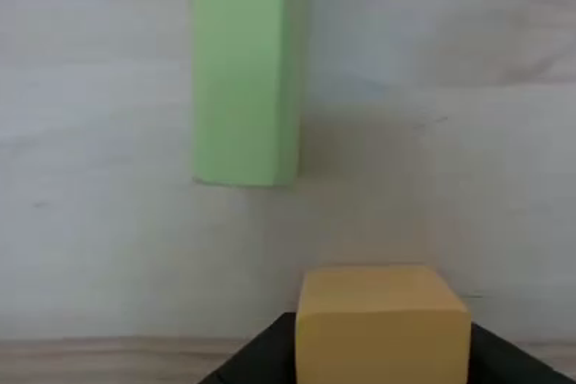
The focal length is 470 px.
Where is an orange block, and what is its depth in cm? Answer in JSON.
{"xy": [382, 314], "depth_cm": 7.8}
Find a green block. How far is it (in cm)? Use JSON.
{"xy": [250, 16], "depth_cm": 6.8}
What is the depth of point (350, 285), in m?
0.09
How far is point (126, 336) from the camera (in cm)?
11.2
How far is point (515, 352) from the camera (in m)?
0.08
